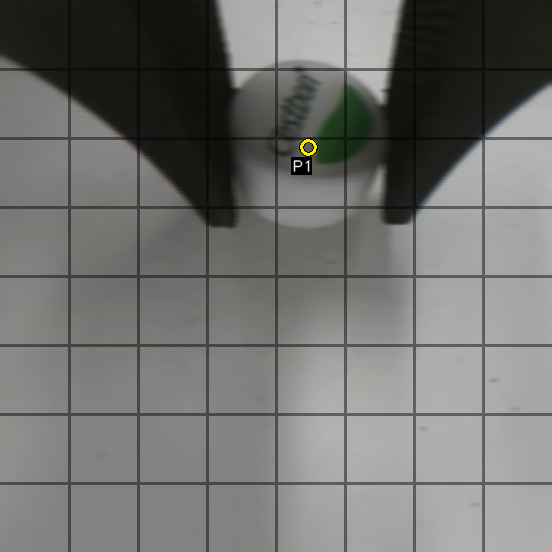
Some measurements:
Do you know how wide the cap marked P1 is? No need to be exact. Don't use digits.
three centimetres
